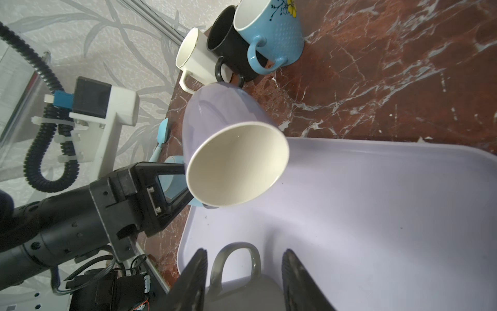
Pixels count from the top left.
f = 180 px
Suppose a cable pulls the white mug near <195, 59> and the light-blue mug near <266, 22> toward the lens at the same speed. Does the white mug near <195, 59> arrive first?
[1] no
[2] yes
1
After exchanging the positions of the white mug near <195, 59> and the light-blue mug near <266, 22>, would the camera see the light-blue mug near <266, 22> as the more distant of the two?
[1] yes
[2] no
1
